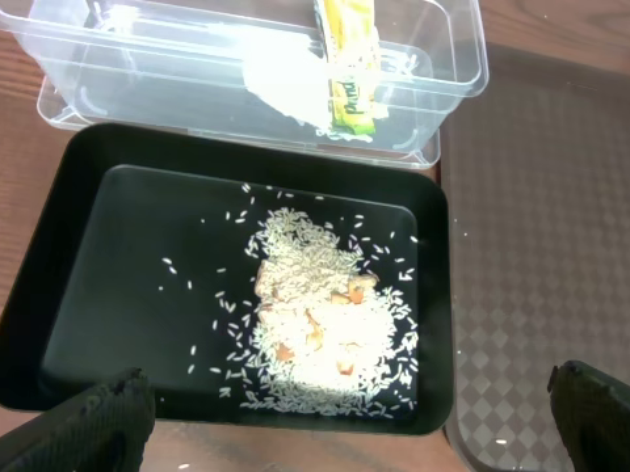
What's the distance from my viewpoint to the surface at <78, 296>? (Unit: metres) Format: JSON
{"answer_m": 0.296}

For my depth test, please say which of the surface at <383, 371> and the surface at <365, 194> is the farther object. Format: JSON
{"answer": "surface at <365, 194>"}

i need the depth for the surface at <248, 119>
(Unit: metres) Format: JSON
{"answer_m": 0.336}

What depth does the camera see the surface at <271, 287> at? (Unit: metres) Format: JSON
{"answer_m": 0.310}

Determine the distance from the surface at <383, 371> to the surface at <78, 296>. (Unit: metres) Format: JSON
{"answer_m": 0.215}

